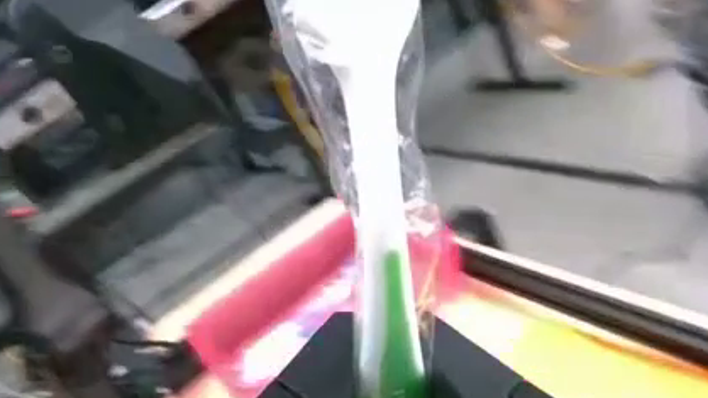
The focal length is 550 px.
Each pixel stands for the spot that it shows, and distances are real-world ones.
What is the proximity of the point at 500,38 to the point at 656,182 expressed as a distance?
1790mm

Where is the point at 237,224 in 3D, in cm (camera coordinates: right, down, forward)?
(-69.1, 15.4, 324.2)

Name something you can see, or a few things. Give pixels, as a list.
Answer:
- green-and-white toothbrush (365, 187)

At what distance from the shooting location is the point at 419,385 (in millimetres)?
82

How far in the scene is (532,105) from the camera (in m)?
3.112

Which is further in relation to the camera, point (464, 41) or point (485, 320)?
point (464, 41)

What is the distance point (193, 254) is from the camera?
10.221 feet

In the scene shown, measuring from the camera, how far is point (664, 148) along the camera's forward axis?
2.217 meters

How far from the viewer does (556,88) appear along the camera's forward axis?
318.3 centimetres

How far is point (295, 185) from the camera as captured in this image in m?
3.420

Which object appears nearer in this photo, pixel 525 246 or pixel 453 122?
pixel 525 246

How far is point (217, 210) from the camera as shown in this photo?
11.815ft

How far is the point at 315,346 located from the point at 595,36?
3.904 metres

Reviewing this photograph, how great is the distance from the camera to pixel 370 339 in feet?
0.266

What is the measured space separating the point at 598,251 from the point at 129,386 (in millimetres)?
1654

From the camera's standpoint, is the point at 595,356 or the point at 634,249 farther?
the point at 634,249

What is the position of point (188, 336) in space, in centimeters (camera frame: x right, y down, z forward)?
(-17.3, 14.3, 55.8)

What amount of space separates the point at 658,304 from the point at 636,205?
5.750 feet
